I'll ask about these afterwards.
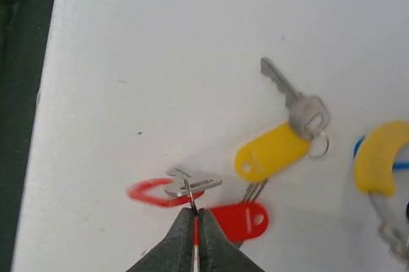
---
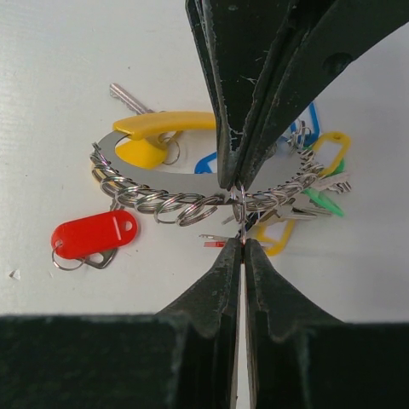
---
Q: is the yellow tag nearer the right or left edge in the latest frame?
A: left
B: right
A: B
